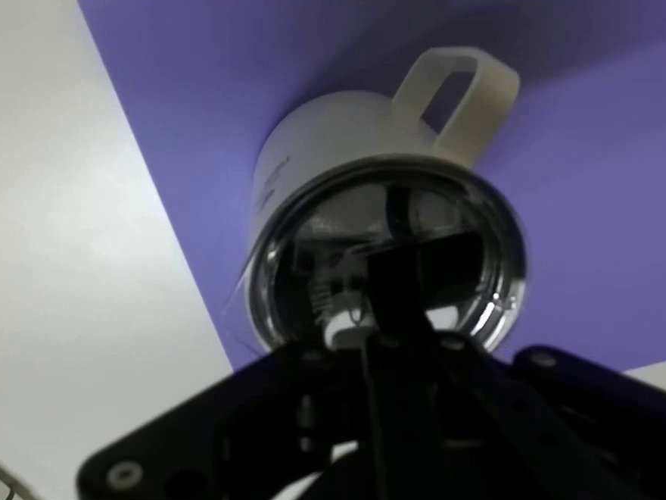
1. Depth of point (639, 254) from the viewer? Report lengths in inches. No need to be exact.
12
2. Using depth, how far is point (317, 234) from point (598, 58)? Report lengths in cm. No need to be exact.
17
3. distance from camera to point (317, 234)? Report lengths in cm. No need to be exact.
17
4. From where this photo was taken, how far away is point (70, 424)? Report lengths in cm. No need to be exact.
31
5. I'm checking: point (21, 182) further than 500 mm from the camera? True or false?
False
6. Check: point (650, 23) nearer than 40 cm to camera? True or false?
True
